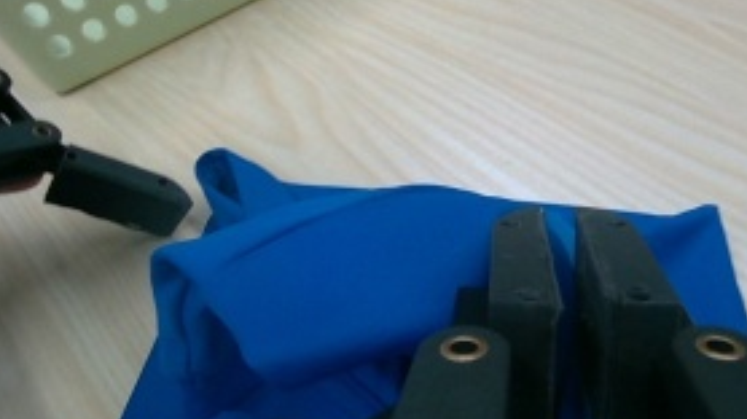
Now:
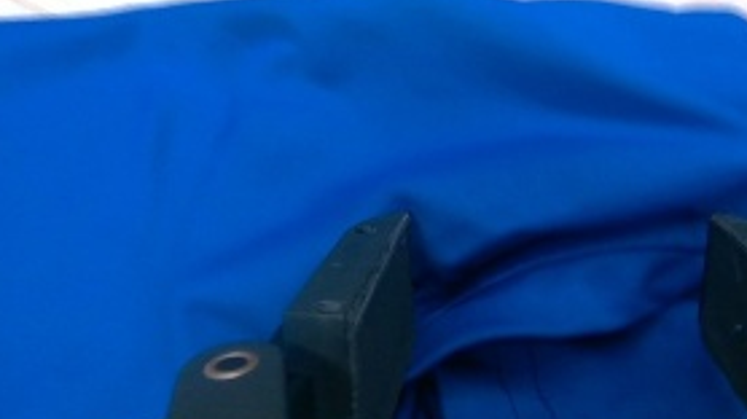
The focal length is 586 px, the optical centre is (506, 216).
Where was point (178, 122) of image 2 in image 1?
[724, 290]
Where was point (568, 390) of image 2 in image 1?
out of view
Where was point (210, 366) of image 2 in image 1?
on the gripper
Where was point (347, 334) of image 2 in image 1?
on the gripper
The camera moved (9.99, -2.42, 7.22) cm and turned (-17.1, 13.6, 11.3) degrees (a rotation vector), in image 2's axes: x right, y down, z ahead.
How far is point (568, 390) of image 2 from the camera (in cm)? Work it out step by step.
Same point in image 1: out of view, so can't triangulate
Estimated depth ~ 10.7 cm
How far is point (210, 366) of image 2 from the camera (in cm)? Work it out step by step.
Same point in image 1: it moves with the camera, so can't triangulate
Estimated depth ~ 6.4 cm
